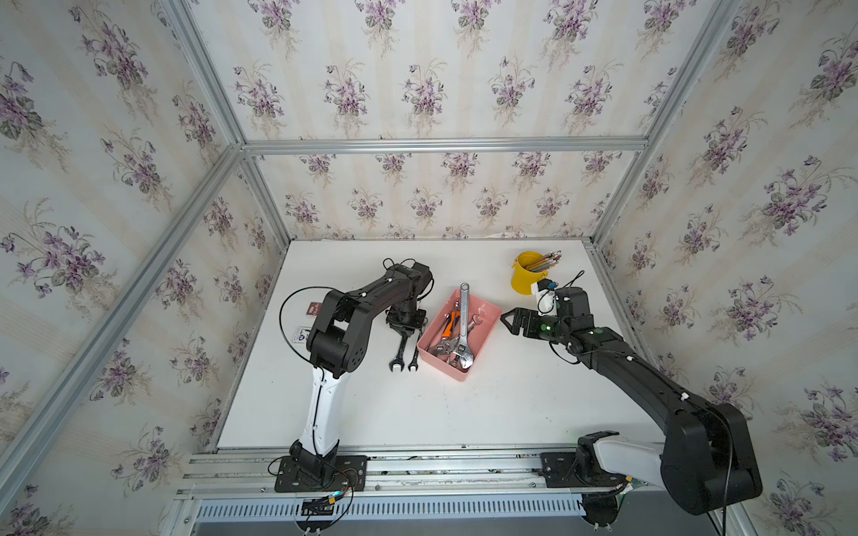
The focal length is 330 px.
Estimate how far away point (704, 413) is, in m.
0.440
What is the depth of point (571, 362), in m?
0.707
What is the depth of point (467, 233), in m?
1.258
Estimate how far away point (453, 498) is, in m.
0.727
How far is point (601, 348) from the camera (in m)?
0.587
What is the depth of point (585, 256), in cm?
119.2
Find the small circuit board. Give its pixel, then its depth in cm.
(321, 506), 72.2 cm
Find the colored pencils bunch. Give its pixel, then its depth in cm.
(547, 261), 96.3 cm
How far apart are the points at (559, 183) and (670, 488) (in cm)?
89.4
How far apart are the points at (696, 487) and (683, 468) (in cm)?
2.2
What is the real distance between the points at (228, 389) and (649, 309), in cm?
127.1
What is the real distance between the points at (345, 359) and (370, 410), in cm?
45.0
